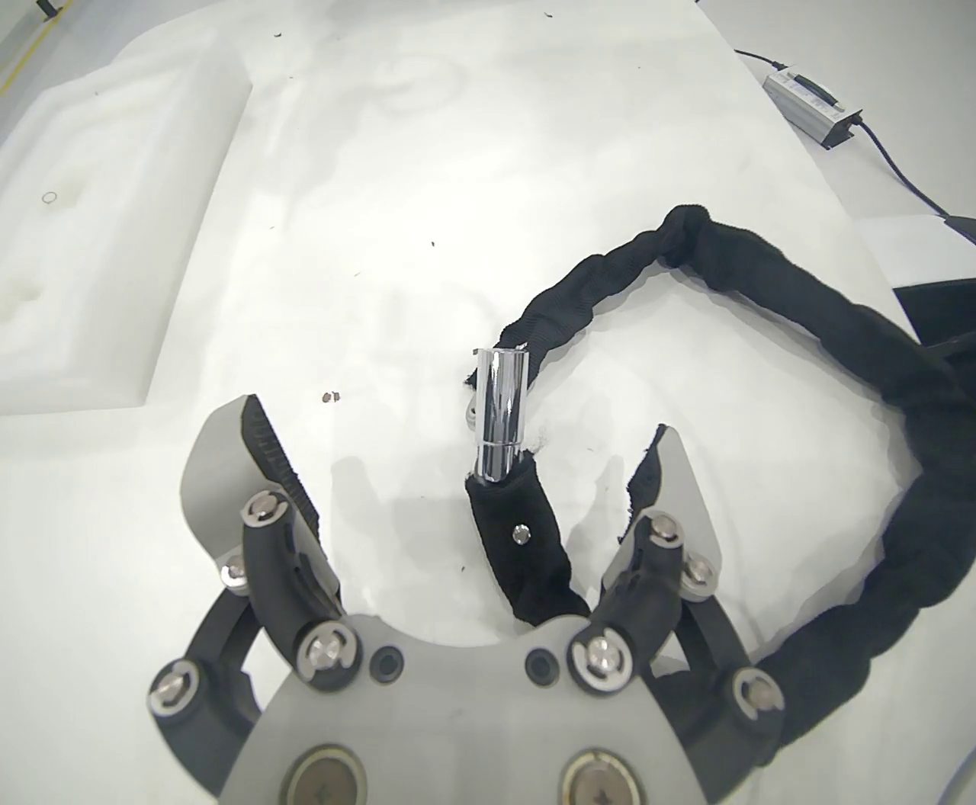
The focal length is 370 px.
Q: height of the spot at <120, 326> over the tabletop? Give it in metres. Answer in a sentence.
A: Its height is 0.022 metres.
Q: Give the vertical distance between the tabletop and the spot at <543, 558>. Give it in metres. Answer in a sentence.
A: Its height is 0.017 metres.
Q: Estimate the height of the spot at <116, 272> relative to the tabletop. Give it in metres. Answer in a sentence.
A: Its height is 0.033 metres.
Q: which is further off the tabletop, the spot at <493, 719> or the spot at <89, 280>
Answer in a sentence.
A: It's the spot at <493, 719>.
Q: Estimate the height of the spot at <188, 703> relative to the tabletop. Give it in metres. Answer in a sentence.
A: Its height is 0.095 metres.
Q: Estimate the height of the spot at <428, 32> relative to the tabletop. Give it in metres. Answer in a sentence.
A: Its height is 0.000 metres.
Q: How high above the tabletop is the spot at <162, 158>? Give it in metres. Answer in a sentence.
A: Its height is 0.033 metres.
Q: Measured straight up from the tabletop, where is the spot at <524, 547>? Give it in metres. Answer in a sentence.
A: It's 0.020 metres up.
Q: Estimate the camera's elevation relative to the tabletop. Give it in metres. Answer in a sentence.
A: The camera is at 0.161 metres.
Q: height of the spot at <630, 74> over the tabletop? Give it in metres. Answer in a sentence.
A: It's 0.000 metres up.
